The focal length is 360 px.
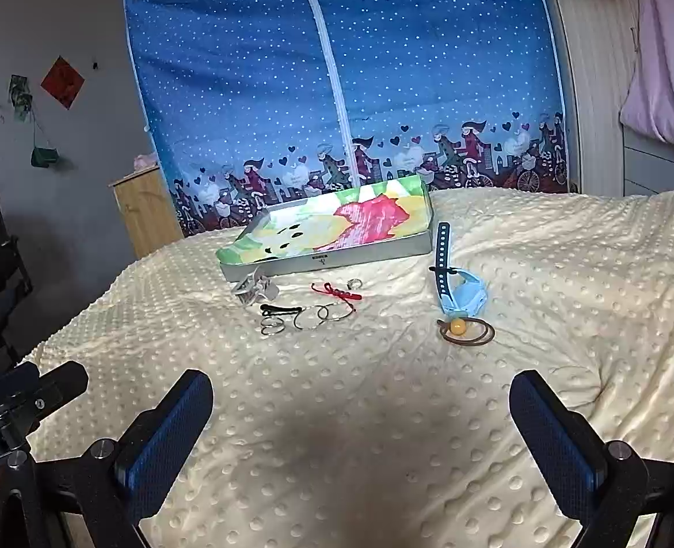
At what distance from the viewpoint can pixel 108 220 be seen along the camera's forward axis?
225.0cm

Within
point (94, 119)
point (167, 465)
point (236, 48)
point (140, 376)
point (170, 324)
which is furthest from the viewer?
point (94, 119)

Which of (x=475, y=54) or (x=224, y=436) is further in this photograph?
(x=475, y=54)

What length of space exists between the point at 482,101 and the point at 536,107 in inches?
7.55

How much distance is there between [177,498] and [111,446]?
0.233 m

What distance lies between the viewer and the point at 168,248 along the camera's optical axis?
0.781 meters

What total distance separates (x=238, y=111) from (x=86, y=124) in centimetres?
185.9

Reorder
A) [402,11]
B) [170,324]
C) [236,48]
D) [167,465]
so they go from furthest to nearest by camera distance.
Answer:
1. [236,48]
2. [402,11]
3. [170,324]
4. [167,465]

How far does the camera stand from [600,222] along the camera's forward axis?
0.458 m

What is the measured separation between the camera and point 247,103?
110.6cm

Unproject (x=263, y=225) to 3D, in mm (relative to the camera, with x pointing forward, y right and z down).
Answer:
(751, -159, -103)

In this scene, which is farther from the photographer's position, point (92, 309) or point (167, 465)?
point (92, 309)

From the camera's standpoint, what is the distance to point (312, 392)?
321 mm

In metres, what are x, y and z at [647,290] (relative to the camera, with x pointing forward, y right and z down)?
(0.289, 0.354, 0.020)

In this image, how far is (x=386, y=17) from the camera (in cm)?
89.6

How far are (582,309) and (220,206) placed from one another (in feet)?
4.089

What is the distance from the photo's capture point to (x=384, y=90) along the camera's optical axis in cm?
100.6

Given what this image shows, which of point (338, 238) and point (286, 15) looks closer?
point (338, 238)

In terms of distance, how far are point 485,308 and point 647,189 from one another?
111.8cm

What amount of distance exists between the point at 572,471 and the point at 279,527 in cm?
21.3

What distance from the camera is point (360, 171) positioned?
1.128 meters

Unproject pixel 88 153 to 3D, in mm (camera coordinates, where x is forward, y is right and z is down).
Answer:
(2041, -1856, -878)

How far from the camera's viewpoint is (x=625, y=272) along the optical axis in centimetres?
32.3
